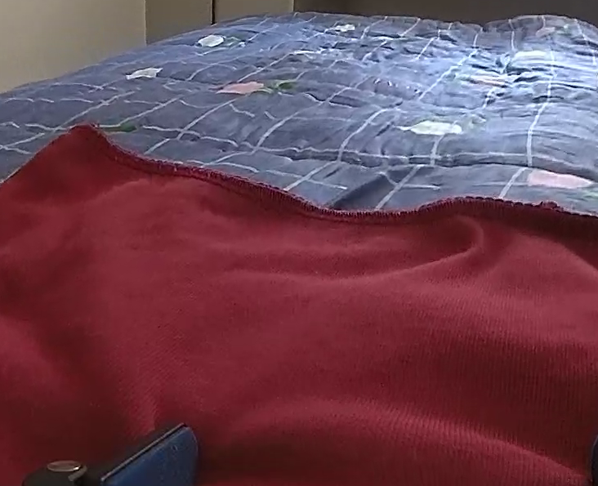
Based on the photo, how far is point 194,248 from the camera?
0.26m

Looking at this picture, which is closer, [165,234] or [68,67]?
[165,234]

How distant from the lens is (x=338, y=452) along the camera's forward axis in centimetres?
14.7

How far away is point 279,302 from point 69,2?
1762 mm

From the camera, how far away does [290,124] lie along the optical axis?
0.51 metres

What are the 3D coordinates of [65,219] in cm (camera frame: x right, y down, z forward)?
(-11.6, -1.3, 28.7)

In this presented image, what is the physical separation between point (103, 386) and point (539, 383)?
130mm

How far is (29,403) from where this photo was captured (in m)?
0.17

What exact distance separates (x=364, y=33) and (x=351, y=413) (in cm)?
99.9

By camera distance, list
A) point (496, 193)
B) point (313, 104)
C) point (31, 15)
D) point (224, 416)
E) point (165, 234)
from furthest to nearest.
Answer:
point (31, 15) → point (313, 104) → point (496, 193) → point (165, 234) → point (224, 416)

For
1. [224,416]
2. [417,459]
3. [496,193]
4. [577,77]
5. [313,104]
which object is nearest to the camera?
[417,459]

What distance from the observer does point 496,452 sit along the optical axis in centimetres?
14.1

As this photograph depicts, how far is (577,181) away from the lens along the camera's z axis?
0.36m

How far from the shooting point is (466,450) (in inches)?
5.63

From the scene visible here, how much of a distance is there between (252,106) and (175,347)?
15.29 inches

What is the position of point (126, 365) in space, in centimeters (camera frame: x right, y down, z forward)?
(-5.5, 3.7, 18.4)

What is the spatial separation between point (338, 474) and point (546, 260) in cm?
13.5

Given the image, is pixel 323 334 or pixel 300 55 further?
pixel 300 55

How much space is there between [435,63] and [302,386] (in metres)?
0.72

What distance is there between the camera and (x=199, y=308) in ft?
0.71

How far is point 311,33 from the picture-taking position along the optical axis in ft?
3.32

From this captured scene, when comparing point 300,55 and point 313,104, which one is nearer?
point 313,104

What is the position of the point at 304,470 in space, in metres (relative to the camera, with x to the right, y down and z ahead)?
(0.000, 0.056, 0.145)
